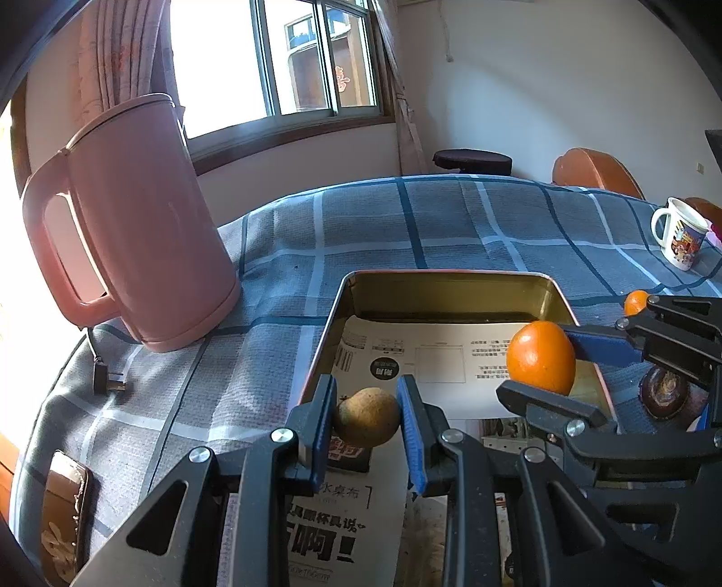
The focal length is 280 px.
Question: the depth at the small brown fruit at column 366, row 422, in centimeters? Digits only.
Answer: 9.4

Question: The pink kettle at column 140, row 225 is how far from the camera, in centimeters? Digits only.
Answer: 16.3

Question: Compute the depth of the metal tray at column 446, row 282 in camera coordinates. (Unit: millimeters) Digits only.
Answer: 185

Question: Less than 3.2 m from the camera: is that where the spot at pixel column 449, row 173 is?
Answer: Yes

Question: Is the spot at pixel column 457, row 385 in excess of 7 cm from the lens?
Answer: Yes

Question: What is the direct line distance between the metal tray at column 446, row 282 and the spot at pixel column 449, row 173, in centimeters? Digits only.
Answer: 225.1

